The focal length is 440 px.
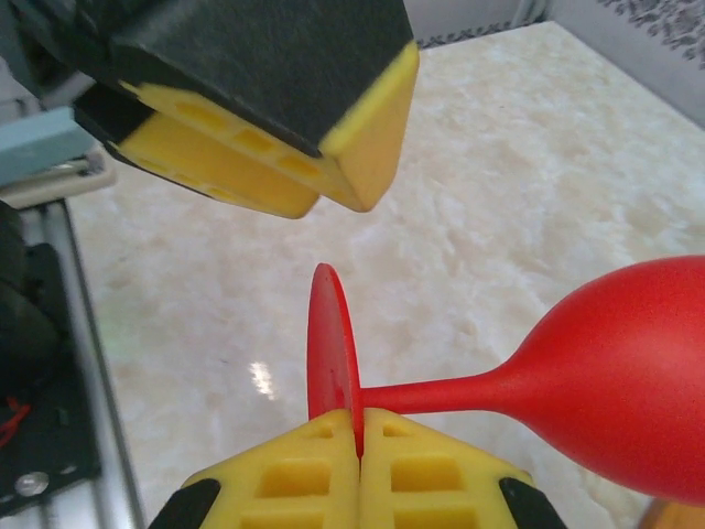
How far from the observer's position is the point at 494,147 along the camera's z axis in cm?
48.6

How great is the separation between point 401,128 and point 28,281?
0.36 meters

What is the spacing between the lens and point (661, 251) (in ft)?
1.38

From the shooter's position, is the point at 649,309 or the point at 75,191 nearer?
the point at 649,309

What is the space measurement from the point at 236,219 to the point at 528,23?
61.6cm

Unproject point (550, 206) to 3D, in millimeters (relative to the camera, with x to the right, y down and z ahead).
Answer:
(202, -64, 441)

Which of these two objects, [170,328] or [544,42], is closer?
[170,328]

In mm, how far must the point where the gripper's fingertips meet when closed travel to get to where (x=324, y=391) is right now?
37

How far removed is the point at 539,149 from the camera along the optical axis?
490mm

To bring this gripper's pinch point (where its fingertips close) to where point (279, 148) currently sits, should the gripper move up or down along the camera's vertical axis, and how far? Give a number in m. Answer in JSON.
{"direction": "up", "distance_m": 0.060}

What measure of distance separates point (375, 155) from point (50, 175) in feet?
1.31

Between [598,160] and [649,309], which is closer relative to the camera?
[649,309]

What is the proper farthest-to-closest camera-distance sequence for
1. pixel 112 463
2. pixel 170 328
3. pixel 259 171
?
1. pixel 170 328
2. pixel 112 463
3. pixel 259 171

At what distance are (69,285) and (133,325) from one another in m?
0.07

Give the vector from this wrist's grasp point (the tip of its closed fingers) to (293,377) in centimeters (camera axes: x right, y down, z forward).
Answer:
(-4.5, 4.5, 22.8)

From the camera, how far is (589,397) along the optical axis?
0.11 metres

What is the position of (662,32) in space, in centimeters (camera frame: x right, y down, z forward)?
(41.4, -31.6, 57.3)

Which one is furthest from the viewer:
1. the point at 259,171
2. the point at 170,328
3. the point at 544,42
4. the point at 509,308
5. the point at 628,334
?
the point at 544,42

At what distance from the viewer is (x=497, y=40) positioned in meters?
0.62

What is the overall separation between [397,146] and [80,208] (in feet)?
1.26

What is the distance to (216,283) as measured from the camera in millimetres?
360

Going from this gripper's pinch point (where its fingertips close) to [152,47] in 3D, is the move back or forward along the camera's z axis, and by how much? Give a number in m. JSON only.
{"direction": "back", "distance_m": 0.028}

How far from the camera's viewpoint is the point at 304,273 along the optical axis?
14.67 inches

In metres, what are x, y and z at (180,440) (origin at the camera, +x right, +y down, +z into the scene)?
(-0.117, 0.116, 0.291)

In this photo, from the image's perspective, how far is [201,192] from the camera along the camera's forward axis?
0.15 meters

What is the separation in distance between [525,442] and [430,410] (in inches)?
9.19

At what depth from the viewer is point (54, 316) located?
12.77 inches
